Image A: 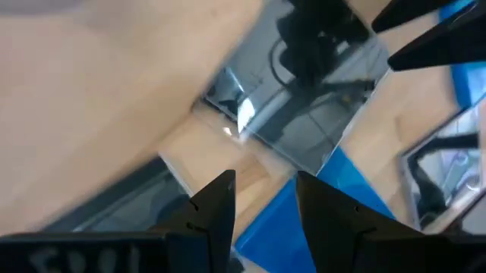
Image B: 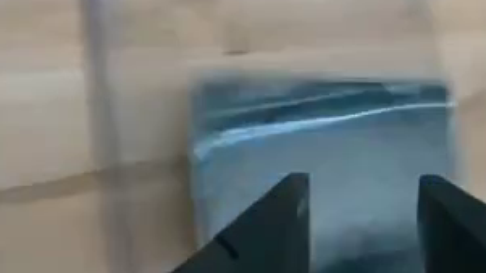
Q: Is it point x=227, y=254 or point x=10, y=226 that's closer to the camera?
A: Point x=227, y=254
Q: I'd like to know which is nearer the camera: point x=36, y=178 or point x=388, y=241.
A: Point x=36, y=178
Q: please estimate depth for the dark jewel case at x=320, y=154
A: 8.4 inches
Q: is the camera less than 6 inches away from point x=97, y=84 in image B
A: No
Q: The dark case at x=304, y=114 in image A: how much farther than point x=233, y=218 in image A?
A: 4.8 inches
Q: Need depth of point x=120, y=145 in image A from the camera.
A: 6.9 inches
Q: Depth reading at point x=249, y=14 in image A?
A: 7.0 inches
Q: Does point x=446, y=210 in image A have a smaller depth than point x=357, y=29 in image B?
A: No
